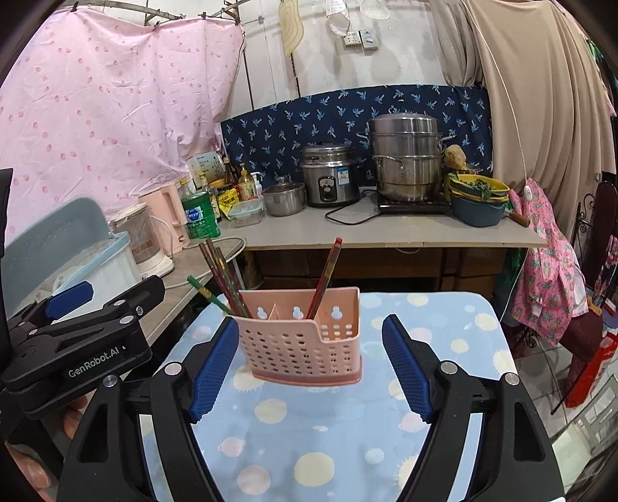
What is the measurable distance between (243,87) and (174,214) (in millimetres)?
940

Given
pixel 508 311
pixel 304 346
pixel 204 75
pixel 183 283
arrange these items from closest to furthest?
pixel 304 346 → pixel 183 283 → pixel 508 311 → pixel 204 75

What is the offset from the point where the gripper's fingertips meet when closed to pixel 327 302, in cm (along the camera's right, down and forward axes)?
(2.3, 2.5, 20.8)

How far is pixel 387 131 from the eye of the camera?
0.711 m

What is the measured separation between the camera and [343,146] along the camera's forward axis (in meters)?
0.899

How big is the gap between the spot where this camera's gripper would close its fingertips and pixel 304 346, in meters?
0.189

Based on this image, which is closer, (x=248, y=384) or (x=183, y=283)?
(x=248, y=384)

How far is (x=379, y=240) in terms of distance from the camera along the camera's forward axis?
0.680 metres

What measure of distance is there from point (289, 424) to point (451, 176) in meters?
0.873

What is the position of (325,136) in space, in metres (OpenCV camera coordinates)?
(0.075, -0.612, 1.076)

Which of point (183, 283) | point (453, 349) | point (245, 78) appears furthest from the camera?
point (245, 78)

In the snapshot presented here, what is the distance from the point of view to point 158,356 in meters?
0.442

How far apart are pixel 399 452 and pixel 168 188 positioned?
874mm

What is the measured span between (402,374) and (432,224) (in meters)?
0.764

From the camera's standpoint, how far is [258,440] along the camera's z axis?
0.265 metres

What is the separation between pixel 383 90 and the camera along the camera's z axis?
2.891ft

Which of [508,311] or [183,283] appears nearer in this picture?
[183,283]

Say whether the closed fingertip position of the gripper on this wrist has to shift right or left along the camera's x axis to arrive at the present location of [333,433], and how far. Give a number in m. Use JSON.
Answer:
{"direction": "right", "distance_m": 0.030}

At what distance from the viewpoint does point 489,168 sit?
32.21 inches

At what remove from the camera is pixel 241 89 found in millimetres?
1101

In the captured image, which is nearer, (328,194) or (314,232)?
(314,232)

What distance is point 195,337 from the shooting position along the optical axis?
1.551 feet

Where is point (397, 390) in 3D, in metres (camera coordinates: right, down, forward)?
(0.130, 0.197, 0.305)

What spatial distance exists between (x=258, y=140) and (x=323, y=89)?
45.6 cm

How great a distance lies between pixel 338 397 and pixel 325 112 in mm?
1154

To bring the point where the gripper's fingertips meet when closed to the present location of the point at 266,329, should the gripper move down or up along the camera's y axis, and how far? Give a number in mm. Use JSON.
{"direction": "down", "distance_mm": 53}

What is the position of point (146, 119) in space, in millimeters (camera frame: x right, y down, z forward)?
(-662, -562, 669)
